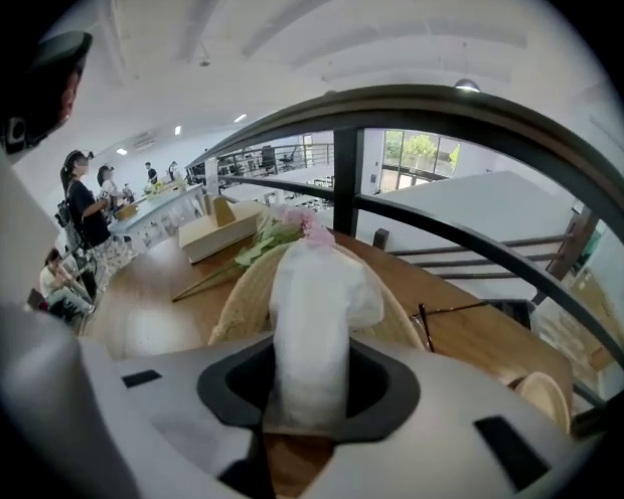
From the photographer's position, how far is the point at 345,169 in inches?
12.42

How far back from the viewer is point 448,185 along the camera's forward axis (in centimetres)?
99.9

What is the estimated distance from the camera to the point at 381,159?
686.4 cm

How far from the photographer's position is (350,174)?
31.5 centimetres

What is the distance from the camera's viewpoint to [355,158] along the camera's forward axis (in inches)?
11.38
